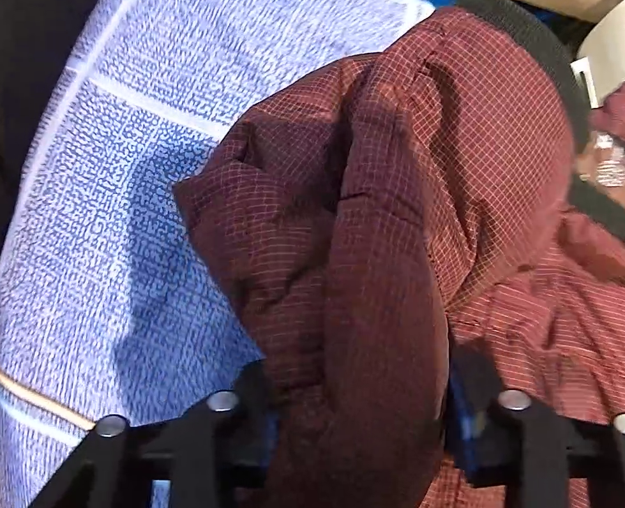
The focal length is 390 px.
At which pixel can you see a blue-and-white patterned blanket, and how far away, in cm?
(168, 103), 17.3 cm

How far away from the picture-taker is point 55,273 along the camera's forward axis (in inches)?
6.40

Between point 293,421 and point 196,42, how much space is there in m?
0.180

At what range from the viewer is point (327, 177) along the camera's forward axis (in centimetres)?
11.1

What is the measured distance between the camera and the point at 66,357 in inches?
6.35

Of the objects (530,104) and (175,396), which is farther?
(175,396)

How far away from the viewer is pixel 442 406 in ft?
0.277

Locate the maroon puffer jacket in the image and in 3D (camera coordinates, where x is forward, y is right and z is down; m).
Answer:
(405, 205), at (0.092, 0.022, -0.011)

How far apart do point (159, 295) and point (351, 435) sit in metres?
0.122

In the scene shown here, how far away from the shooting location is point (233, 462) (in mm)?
69

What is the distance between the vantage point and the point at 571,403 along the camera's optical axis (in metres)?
0.129

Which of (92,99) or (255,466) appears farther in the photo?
(92,99)

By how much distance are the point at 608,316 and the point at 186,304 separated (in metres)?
0.191

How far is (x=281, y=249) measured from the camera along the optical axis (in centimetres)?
10.3

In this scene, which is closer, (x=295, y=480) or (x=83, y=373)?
(x=295, y=480)

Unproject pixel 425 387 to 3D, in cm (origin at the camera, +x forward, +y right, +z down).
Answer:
(8.3, 2.5, 3.1)

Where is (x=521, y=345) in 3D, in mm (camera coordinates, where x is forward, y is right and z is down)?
(136, 80, 38)

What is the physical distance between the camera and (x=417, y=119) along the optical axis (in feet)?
0.317
